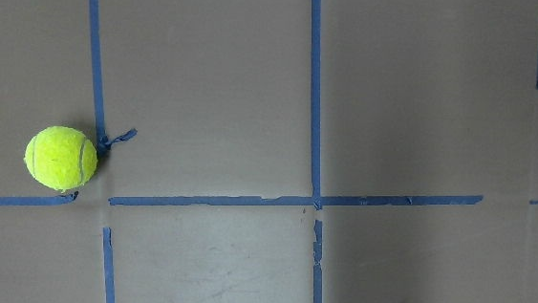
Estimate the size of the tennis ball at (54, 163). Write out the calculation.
True size ≈ 6.4 cm
Edge pixels: (38, 180), (84, 134)
Apparent size = √((84 − 38)² + (180 − 134)²) = 65 px
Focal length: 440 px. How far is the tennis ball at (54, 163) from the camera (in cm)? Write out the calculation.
Depth = focal length × true size / apparent size = 440 × 6.4 / 65 = 43.3 cm
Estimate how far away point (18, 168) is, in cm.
50.1
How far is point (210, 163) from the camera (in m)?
0.497
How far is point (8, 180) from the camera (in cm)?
50.3
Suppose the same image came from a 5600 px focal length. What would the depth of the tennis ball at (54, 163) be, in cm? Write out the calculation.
Depth = focal length × true size / apparent size = 5600 × 6.4 / 65 = 551.4 cm
